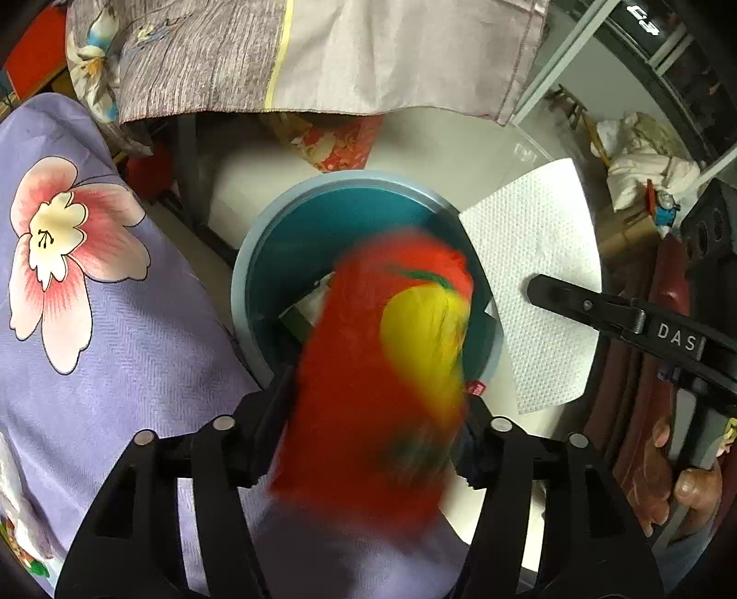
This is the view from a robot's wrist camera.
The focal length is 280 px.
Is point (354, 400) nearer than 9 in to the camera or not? Yes
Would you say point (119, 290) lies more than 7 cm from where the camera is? Yes
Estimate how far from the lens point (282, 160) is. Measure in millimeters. 740
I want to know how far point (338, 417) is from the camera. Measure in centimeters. 9.1
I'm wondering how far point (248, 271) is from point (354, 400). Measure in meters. 0.140
